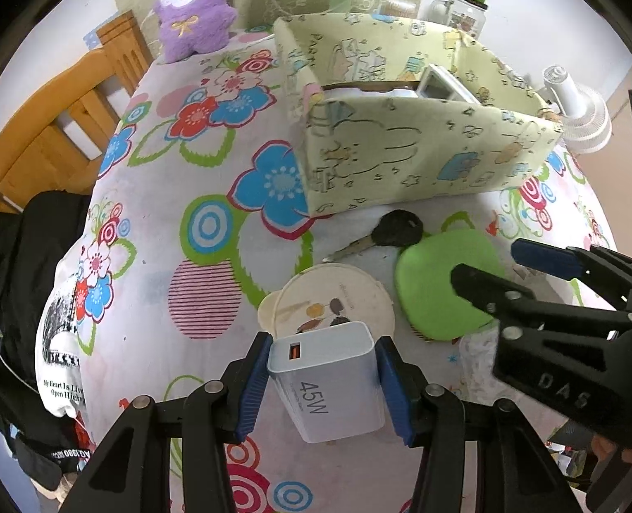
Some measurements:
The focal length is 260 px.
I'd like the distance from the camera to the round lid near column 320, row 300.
0.154 m

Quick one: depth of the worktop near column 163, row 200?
0.190 m

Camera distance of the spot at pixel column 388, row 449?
0.128 m

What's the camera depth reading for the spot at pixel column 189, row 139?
0.215 m

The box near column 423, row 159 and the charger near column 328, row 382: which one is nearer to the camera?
the charger

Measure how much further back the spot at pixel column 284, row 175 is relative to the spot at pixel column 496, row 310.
0.107 m

